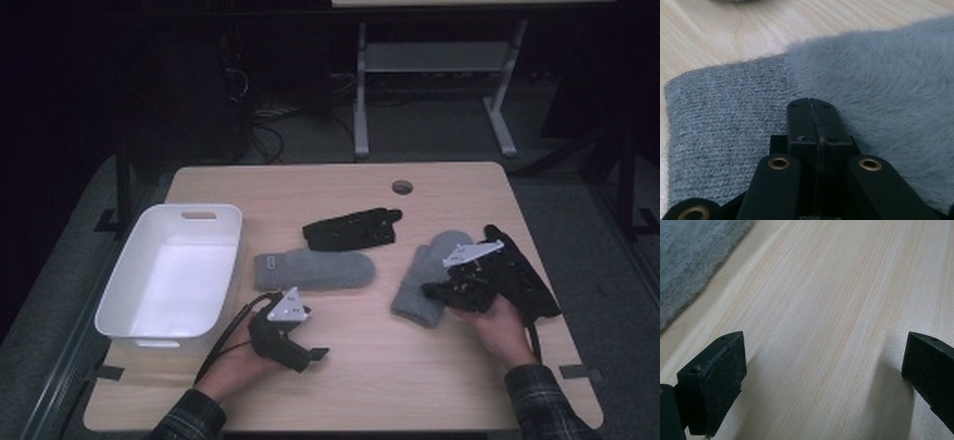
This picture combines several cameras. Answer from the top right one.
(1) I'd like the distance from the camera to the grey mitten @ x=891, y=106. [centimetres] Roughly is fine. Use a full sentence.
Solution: The grey mitten @ x=891, y=106 has a depth from the camera of 12 centimetres.
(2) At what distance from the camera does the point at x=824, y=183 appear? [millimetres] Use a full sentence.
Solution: In this image, the depth of the point at x=824, y=183 is roughly 80 millimetres.
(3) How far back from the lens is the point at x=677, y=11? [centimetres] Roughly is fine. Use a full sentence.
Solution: From where the picture was taken, the point at x=677, y=11 is about 17 centimetres away.
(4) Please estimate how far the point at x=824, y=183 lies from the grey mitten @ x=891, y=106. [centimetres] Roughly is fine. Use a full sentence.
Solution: The distance of the point at x=824, y=183 from the grey mitten @ x=891, y=106 is about 5 centimetres.
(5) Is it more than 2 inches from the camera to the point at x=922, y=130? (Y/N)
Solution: Y
